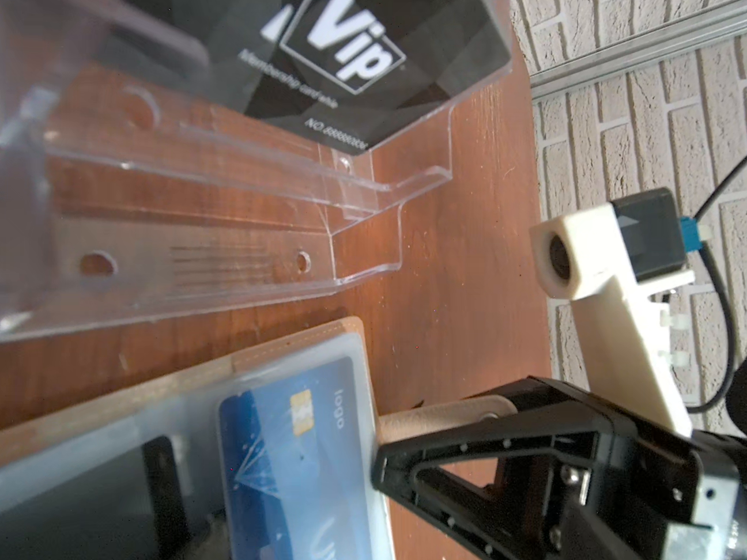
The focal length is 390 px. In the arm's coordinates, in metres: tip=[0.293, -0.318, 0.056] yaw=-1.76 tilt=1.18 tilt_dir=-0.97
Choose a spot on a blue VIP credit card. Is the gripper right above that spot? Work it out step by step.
Blue VIP credit card: pixel (298, 438)
Spot straight below the gripper: (298, 510)
Offset right in the image ≈ -0.001 m
Offset up in the image ≈ 0.018 m
Image right, in the arm's axes = (cos(yaw), sin(yaw)) = (cos(-1.76), sin(-1.76)) = (-0.188, -0.982)
Image up, in the arm's axes = (-sin(yaw), cos(yaw)) = (0.982, -0.188)
Move = offset right · image right + offset up · image up = -0.001 · (-0.188, -0.982) + 0.018 · (0.982, -0.188) = (0.018, -0.002) m
Goal = tip + move = (0.293, -0.318) + (0.018, -0.002) = (0.311, -0.320) m
Length of the move = √(0.018² + (-0.002)²) = 0.018 m
Lined up (within 0.02 m)? 0.018 < 0.02, so yes
